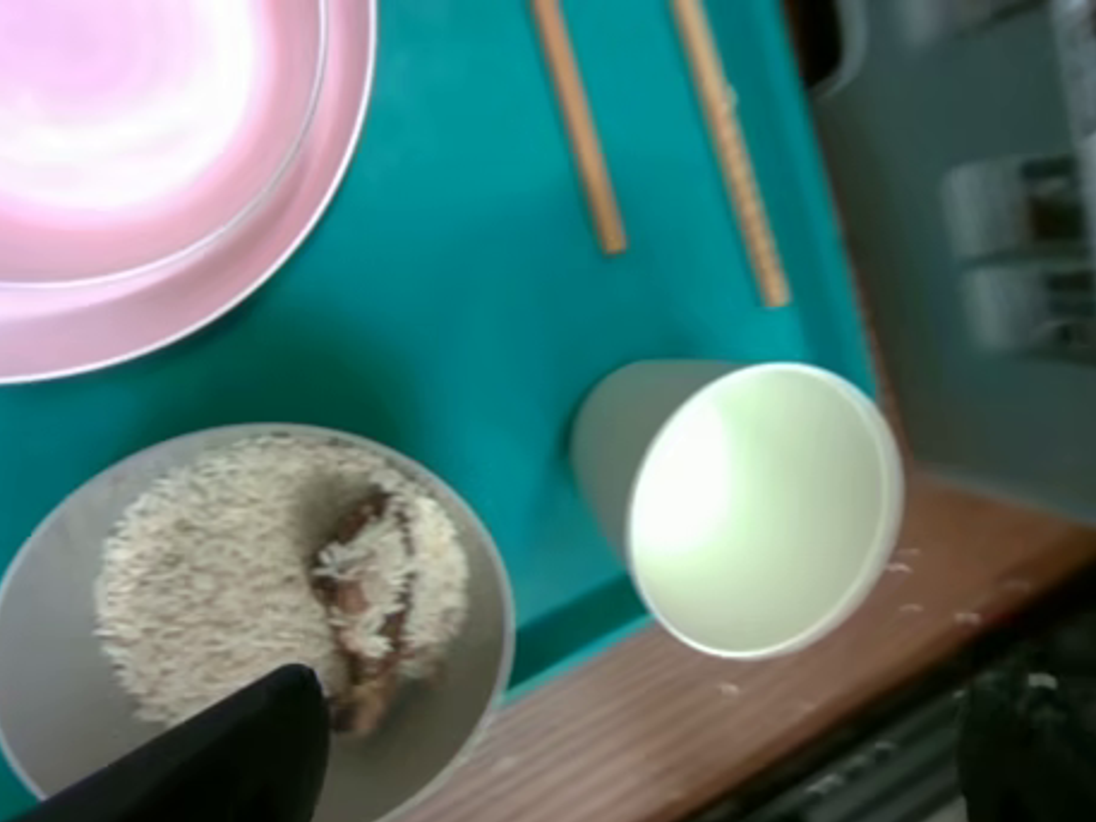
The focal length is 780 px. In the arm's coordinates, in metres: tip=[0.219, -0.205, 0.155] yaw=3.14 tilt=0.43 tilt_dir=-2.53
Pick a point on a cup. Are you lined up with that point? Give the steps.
Cup: pixel (754, 502)
Where the gripper would land: (459, 436)
Offset right in the picture ~ 0.088 m
Offset up in the picture ~ -0.021 m
Picture right, in the arm's axes = (cos(yaw), sin(yaw)) = (cos(3.14), sin(3.14)) = (-1.000, 0.002)
Picture up, in the arm's axes = (-sin(yaw), cos(yaw)) = (-0.002, -1.000)
Move = offset right * picture right + offset up * picture up = 0.088 * (-1.000, 0.002) + (-0.021) * (-0.002, -1.000) = (-0.088, 0.021) m
Goal = tip + move = (0.219, -0.205) + (-0.088, 0.021) = (0.131, -0.184) m
Length of the move = sqrt((-0.088)**2 + 0.021**2) = 0.090 m
Lined up (within 0.02 m)? 0.090 >= 0.02, so no
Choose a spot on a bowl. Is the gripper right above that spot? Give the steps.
Bowl: pixel (238, 626)
Where the gripper would land: (459, 436)
Offset right in the picture ~ -0.066 m
Offset up in the picture ~ -0.048 m
Picture right, in the arm's axes = (cos(yaw), sin(yaw)) = (cos(3.14), sin(3.14)) = (-1.000, 0.002)
Picture up, in the arm's axes = (-sin(yaw), cos(yaw)) = (-0.002, -1.000)
Move = offset right * picture right + offset up * picture up = -0.066 * (-1.000, 0.002) + (-0.048) * (-0.002, -1.000) = (0.066, 0.048) m
Goal = tip + move = (0.219, -0.205) + (0.066, 0.048) = (0.285, -0.157) m
Length of the move = sqrt(0.066**2 + 0.048**2) = 0.082 m
Lined up (within 0.02 m)? 0.082 >= 0.02, so no
